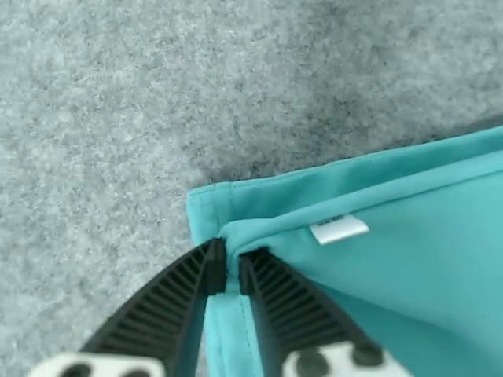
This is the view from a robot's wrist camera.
Can you see the small white label?
Yes
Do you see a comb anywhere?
No
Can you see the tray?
No
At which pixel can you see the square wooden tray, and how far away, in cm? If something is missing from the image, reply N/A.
N/A
